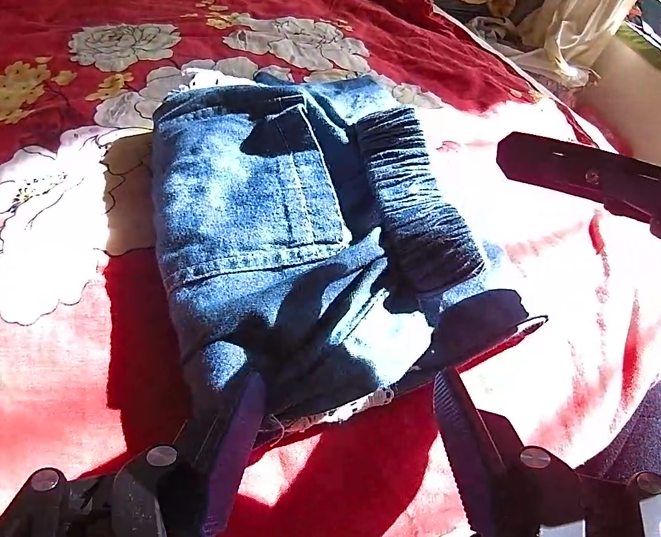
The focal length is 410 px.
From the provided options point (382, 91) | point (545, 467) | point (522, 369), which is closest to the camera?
point (545, 467)

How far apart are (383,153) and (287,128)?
0.152 ft

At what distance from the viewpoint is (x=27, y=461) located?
0.118m

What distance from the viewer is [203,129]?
0.609 ft

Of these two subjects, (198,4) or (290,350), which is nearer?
(290,350)

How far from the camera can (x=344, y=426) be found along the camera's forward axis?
0.560 feet

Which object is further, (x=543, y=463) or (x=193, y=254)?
(x=193, y=254)

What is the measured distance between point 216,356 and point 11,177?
0.183 m

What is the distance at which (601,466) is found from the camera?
0.208m

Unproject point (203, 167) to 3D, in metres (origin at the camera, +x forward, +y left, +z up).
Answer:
(0.175, 0.057, 0.045)

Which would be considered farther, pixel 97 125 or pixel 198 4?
pixel 198 4

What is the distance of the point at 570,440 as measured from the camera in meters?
0.200

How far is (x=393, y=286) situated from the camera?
162 millimetres

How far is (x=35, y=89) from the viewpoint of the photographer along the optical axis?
0.243m

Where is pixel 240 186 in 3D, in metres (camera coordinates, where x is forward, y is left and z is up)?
(0.174, 0.039, 0.036)

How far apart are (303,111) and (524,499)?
180mm

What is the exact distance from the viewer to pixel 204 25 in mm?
351

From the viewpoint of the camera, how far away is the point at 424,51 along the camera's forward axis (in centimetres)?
45.8

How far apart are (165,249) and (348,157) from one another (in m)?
0.092

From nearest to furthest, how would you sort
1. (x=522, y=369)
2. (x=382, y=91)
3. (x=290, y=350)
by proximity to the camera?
(x=290, y=350) → (x=522, y=369) → (x=382, y=91)

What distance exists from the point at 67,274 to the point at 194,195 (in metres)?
0.073

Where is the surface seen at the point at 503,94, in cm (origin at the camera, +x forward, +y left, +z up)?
(42.0, -20.0, 20.5)

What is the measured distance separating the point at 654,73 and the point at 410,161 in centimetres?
182.6
